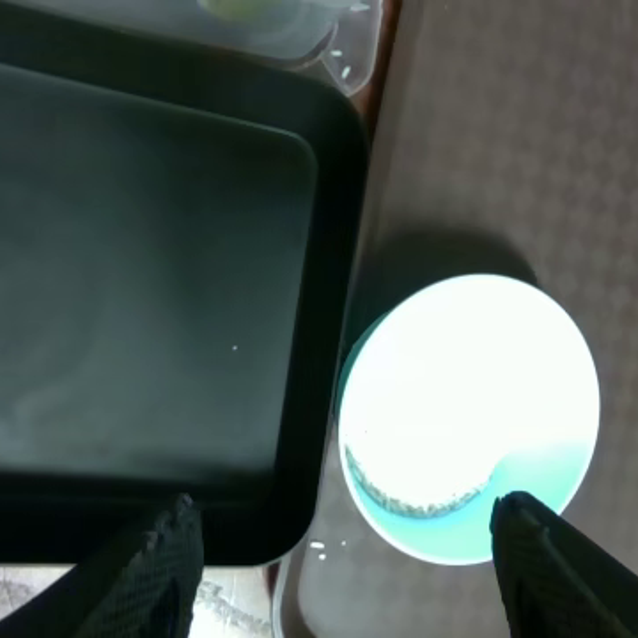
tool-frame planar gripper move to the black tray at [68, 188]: Left 11 centimetres; up 2 centimetres
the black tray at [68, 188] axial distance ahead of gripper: 16 centimetres
